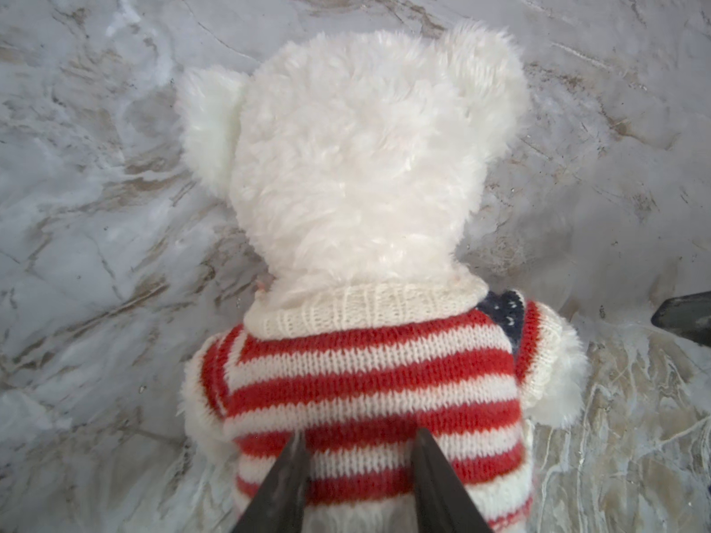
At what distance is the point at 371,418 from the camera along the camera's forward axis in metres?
0.091

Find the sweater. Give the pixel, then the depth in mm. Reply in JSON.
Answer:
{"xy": [367, 392], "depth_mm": 93}

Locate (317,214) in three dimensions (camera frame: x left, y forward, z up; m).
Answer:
(0.014, 0.108, 0.017)

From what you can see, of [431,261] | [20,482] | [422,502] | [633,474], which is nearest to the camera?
[422,502]

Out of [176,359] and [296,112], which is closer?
[296,112]

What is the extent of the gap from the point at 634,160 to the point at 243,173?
339 millimetres

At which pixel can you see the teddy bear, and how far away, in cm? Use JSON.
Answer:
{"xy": [367, 152], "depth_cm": 10.9}

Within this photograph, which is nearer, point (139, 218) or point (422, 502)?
point (422, 502)

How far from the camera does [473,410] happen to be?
0.093m

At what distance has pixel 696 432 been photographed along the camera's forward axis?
0.716 feet

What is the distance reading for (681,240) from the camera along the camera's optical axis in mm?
261

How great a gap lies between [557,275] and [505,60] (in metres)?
0.166

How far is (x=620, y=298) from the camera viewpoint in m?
0.233

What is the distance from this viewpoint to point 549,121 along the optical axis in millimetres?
263

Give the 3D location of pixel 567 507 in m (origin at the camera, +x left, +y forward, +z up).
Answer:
(-0.139, 0.187, -0.148)

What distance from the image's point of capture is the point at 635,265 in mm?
244

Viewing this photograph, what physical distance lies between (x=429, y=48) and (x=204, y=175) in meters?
0.106

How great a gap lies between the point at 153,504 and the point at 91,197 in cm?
16.2

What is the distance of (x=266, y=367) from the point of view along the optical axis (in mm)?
100
